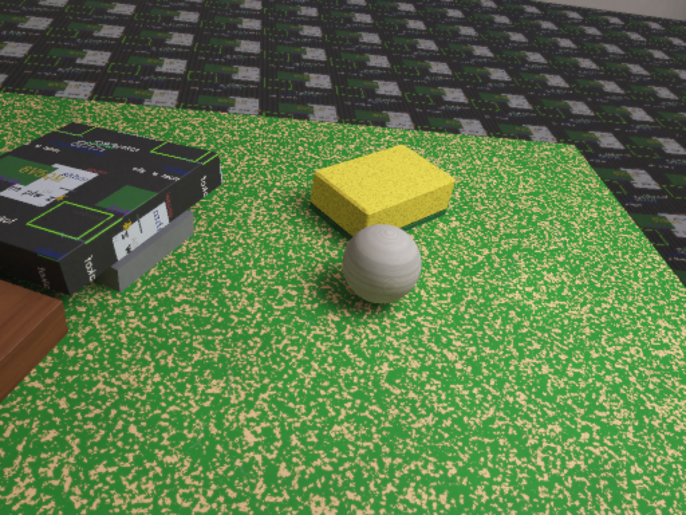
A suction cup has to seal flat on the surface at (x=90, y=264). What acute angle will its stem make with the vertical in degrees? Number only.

80

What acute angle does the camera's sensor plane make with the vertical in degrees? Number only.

39

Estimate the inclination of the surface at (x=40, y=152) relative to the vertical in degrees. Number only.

80

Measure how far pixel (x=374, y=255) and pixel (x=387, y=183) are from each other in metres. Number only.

0.11

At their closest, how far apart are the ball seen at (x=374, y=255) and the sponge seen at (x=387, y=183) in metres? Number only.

0.02

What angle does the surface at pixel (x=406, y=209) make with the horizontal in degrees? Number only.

90

